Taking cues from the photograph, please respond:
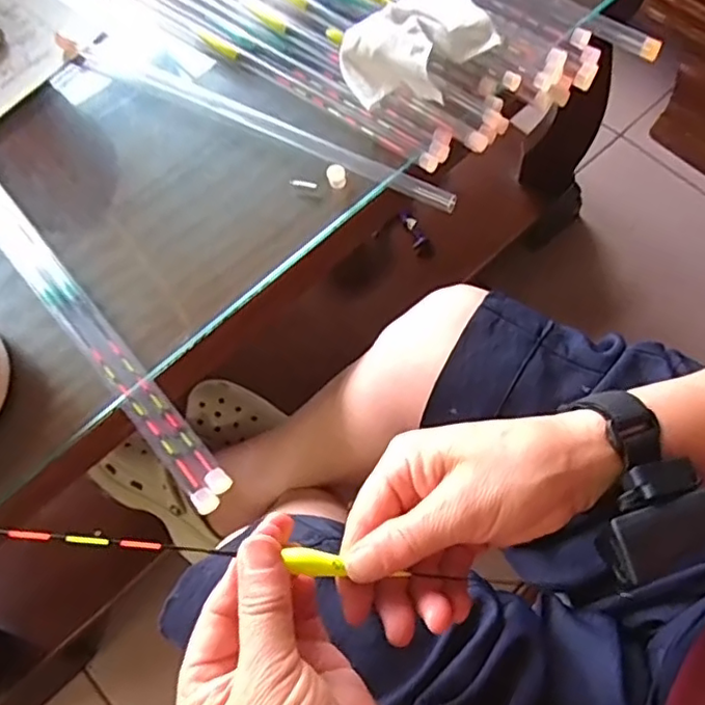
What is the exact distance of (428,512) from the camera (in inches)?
10.82

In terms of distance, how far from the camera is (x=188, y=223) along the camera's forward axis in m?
0.58

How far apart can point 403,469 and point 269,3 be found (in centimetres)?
54.4

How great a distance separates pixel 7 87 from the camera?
2.169 ft

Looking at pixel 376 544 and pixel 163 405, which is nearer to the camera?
pixel 376 544

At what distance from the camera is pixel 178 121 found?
629 mm

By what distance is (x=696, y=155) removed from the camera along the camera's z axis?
3.492 ft

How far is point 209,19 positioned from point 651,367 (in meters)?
0.53

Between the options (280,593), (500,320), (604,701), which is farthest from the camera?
(500,320)

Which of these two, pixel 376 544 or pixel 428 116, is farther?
pixel 428 116

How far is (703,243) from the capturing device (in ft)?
3.41

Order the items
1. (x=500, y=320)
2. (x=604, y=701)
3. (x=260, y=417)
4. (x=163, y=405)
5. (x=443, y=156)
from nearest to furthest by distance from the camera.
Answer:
(x=604, y=701), (x=500, y=320), (x=163, y=405), (x=443, y=156), (x=260, y=417)

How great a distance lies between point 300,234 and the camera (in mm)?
564

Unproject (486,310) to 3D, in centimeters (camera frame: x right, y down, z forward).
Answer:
(9.7, -2.7, 44.4)

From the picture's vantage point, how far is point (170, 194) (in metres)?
0.60

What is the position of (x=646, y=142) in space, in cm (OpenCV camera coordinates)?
(52.6, -36.6, 111.4)

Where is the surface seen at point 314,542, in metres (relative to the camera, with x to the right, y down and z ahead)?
(-0.023, 0.125, 0.401)

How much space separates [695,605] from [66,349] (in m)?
0.50

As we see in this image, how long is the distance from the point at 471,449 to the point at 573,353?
0.18 metres

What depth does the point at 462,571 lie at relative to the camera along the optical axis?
0.30 m

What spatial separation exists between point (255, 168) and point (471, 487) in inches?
16.10

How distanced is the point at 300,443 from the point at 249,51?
0.37 meters

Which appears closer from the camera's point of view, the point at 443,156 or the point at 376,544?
the point at 376,544
